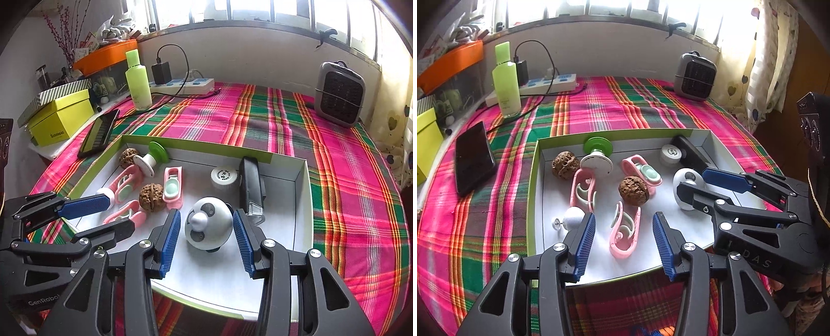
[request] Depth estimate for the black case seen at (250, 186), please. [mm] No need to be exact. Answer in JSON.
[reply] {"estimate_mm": 135}
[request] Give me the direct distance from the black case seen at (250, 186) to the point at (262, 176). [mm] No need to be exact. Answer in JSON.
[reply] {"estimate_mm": 46}
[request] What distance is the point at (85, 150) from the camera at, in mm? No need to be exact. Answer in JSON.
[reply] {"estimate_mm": 246}
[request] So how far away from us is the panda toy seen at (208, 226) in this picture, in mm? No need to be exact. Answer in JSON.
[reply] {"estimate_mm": 107}
